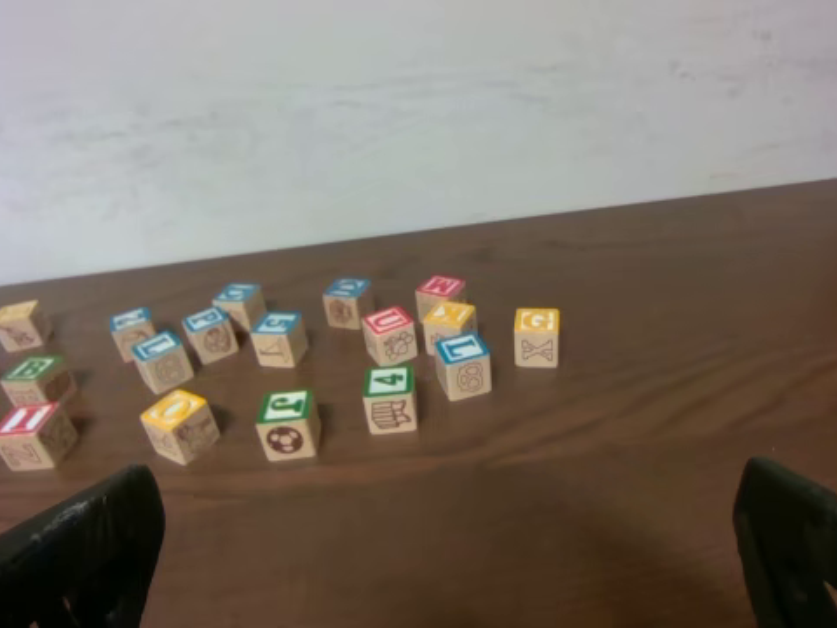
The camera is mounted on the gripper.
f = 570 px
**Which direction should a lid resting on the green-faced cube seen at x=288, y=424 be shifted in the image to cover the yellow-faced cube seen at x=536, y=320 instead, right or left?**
right

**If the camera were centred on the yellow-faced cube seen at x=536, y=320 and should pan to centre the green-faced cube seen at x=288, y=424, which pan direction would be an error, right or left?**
right

